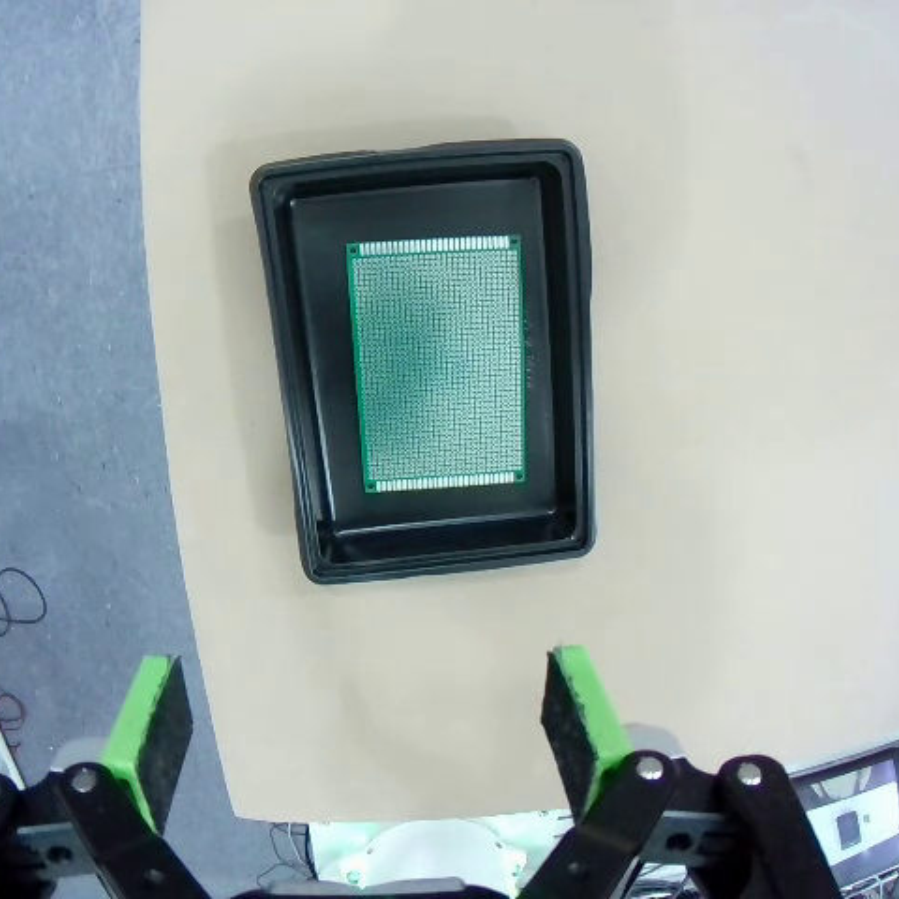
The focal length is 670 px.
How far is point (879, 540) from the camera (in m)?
0.34
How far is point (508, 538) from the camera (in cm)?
31.8
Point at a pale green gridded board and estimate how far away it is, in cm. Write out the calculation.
Location: (441, 368)
Edges: (433, 238), (447, 487)
Size in the image = √((447 - 433)² + (487 - 238)²) = 249 px
Actual size ≈ 11.9 cm
Distance from the camera = focal length × actual size / size in the image = 670 × 11.9 / 249 = 32.0 cm
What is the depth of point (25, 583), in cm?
135.8
